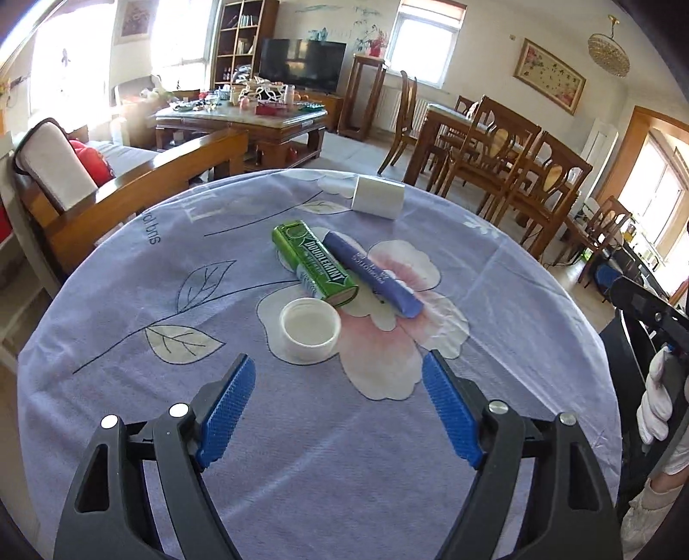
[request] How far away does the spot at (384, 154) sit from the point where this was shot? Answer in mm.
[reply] 2592 mm.
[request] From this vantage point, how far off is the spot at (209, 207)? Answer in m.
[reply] 0.23 m.
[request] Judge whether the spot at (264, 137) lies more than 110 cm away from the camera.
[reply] Yes.
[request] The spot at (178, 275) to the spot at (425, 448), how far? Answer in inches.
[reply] 8 in.
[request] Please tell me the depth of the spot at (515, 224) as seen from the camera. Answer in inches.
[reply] 88 in.
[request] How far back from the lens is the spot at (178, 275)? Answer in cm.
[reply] 17 cm.
